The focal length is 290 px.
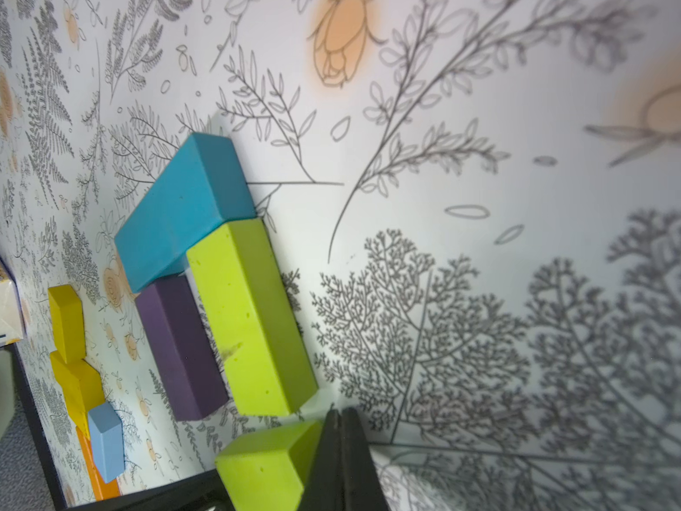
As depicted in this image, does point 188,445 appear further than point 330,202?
Yes

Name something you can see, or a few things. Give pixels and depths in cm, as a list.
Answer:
- purple block (183, 348): 12.9 cm
- green block (249, 316): 9.3 cm
- teal block (183, 206): 10.4 cm

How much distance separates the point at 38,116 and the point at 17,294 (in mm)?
353

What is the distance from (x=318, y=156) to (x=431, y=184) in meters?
0.034

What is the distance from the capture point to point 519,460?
6.9cm

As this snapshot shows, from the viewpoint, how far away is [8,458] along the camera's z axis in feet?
1.740

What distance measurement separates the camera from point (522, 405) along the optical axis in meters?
0.066

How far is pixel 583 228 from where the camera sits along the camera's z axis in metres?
0.055

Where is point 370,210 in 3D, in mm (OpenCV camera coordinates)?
(8, -11, 79)

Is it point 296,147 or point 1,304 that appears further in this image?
point 1,304

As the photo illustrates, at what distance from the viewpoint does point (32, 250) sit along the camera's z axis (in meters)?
0.324

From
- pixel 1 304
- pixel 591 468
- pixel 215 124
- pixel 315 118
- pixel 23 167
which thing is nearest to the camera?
pixel 591 468

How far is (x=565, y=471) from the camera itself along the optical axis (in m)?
0.064

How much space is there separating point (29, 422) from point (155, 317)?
712mm

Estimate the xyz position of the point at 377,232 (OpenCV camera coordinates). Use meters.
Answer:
(0.010, -0.006, 0.079)

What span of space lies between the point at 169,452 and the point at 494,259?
0.236 metres

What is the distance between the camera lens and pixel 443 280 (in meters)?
0.072

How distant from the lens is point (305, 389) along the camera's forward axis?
0.318 feet
